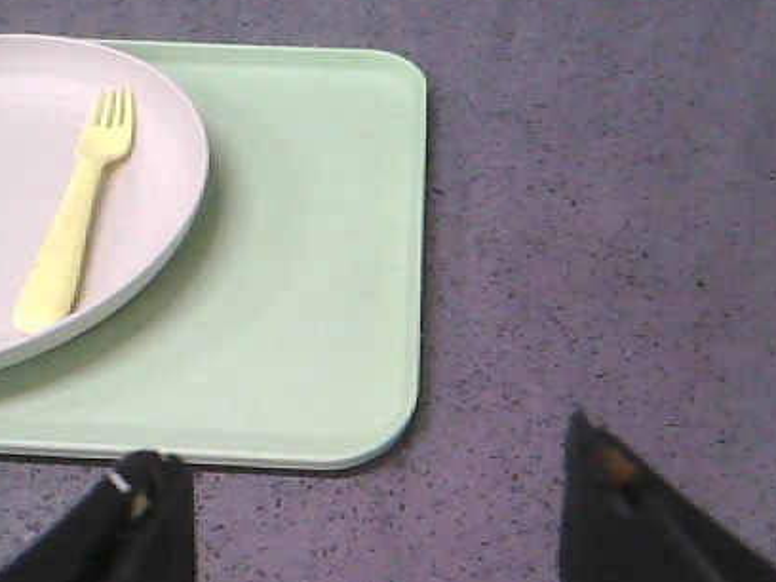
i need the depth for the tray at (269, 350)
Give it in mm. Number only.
376
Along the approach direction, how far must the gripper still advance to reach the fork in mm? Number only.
264
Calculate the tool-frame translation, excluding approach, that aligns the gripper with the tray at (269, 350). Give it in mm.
39 to the left / 98 down
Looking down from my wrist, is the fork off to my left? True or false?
true
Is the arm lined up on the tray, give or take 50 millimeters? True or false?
false
